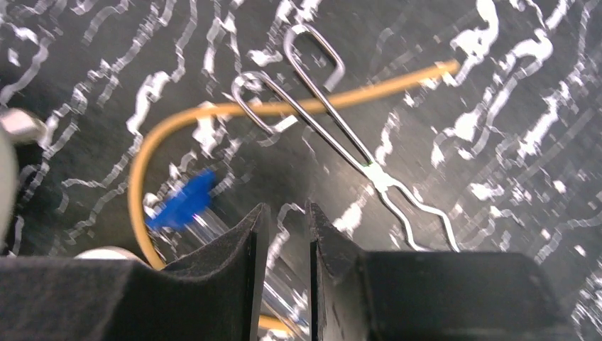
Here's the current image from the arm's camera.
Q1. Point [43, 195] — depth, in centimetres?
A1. 23.9 cm

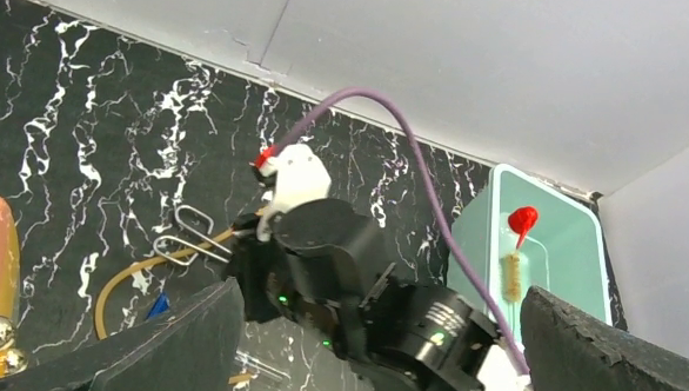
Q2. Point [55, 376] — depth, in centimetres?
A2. 8.1 cm

